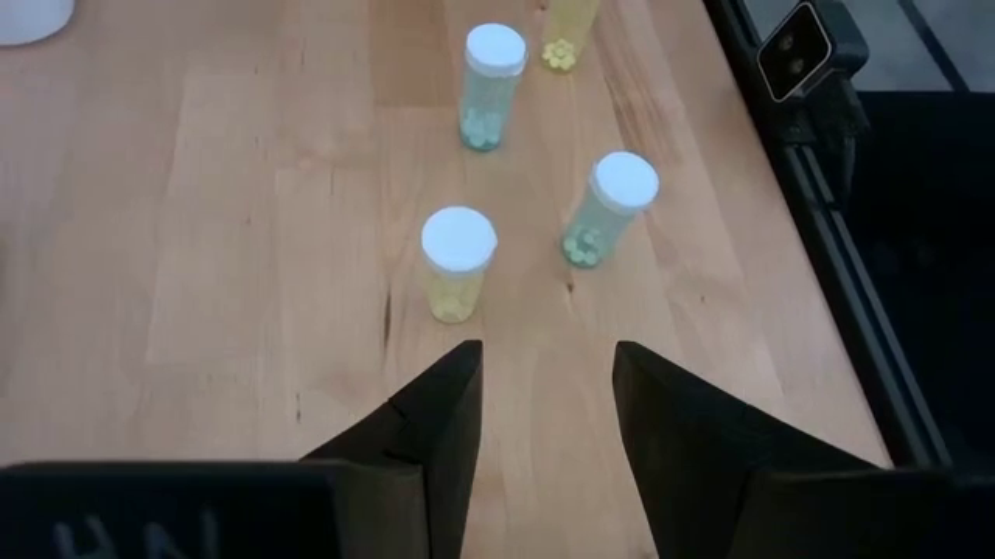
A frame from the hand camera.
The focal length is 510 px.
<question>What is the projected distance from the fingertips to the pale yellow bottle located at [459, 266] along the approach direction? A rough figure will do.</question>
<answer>Looks like 8 centimeters.</answer>
